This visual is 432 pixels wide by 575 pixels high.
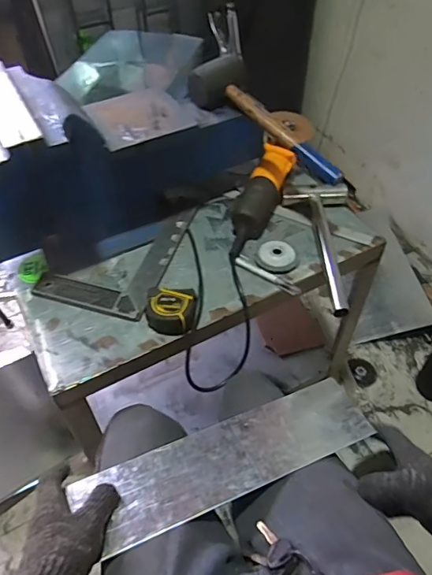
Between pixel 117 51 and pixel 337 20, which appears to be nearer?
pixel 117 51

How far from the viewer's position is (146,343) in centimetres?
68.0

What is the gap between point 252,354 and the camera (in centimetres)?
114.2

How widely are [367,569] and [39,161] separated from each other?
60.6cm

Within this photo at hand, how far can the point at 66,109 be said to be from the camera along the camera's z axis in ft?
2.109

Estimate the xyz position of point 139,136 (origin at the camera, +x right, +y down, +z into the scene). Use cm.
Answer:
(-11.6, -23.1, 70.2)

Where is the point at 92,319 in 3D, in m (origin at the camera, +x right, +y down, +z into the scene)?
(-0.189, 0.049, 0.705)

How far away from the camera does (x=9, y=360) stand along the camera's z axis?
96.7 centimetres

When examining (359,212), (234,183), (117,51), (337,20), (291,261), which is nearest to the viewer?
(291,261)

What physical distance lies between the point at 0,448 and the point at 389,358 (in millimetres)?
1005

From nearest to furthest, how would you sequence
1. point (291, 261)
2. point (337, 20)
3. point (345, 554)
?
point (345, 554), point (291, 261), point (337, 20)

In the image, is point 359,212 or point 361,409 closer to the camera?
point 361,409

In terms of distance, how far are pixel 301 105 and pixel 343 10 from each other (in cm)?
43.1

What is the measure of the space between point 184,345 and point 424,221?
1.158 metres

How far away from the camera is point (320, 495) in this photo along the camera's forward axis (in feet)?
1.702

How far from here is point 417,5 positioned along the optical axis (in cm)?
123.6

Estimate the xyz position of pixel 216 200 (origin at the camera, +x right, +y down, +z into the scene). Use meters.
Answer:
(0.001, -0.171, 0.903)

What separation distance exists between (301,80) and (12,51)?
100.8 cm

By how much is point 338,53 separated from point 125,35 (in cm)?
71.7

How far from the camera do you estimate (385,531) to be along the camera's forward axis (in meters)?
0.508

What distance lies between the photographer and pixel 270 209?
849 mm

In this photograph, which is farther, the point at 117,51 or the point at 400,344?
the point at 400,344

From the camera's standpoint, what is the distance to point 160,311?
2.198 ft
